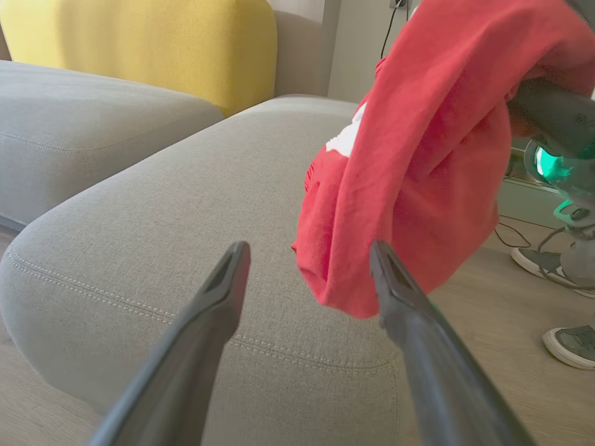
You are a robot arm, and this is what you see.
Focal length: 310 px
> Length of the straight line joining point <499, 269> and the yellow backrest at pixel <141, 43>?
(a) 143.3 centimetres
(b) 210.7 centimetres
a
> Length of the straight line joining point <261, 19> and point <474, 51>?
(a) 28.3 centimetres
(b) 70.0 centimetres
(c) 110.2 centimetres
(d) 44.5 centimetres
c
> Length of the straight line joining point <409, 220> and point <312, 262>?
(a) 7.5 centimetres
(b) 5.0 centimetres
b
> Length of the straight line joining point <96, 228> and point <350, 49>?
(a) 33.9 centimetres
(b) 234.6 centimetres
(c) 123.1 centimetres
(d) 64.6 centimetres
c
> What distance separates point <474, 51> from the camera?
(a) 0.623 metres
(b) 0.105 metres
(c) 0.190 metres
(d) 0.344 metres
b
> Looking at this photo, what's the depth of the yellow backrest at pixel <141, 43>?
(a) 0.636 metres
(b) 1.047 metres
b
